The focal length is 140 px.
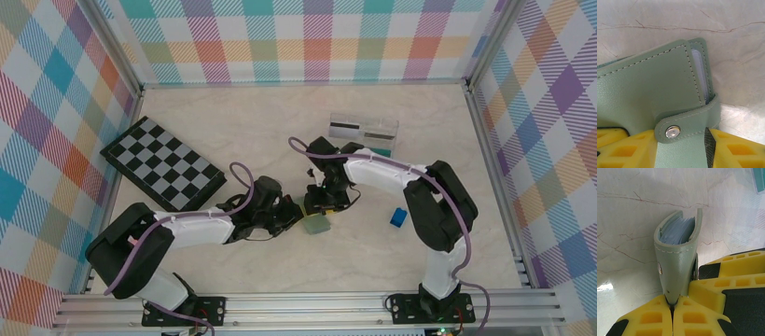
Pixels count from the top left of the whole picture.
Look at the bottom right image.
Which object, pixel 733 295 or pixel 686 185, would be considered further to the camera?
pixel 686 185

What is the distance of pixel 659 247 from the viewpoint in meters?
0.07

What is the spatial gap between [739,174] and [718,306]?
0.21 metres

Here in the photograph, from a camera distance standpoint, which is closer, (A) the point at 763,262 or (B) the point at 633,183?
(B) the point at 633,183

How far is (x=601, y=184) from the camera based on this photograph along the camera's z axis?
76 mm

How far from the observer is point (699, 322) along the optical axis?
0.229 feet

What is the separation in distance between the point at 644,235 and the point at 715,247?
13.5 cm

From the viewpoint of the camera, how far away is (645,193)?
0.10m

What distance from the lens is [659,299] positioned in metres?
0.08

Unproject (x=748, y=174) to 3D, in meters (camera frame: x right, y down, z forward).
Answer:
(0.114, -0.132, 0.241)

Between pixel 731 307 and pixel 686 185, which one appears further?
pixel 686 185

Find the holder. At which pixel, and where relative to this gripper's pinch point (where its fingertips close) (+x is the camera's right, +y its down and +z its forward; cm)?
(677, 255), offset (0.4, -3.4, -2.0)

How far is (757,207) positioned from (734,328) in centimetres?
35.4

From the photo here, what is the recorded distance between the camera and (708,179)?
0.16m

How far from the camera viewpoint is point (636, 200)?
0.10 m

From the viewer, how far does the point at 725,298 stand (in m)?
0.08

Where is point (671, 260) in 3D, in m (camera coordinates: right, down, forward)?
(-0.005, 0.004, 0.073)

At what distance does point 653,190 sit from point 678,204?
3.1 centimetres
